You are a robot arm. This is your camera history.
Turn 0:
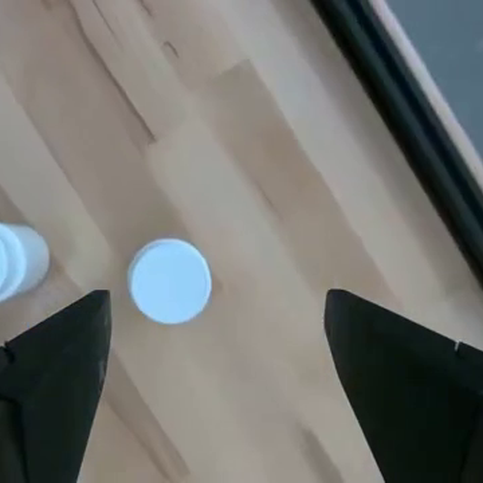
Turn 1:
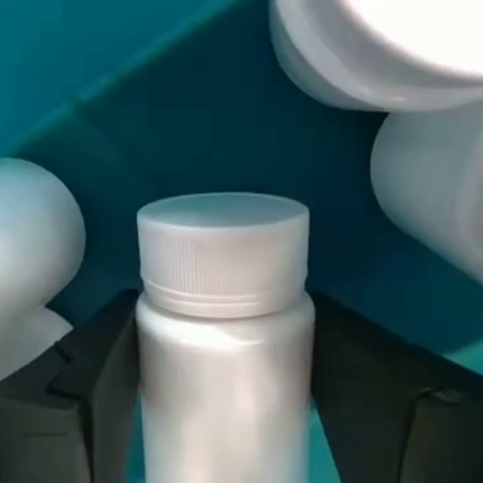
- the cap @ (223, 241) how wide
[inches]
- 1.3 inches.
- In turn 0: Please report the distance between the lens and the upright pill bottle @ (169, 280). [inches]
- 7.5 inches.
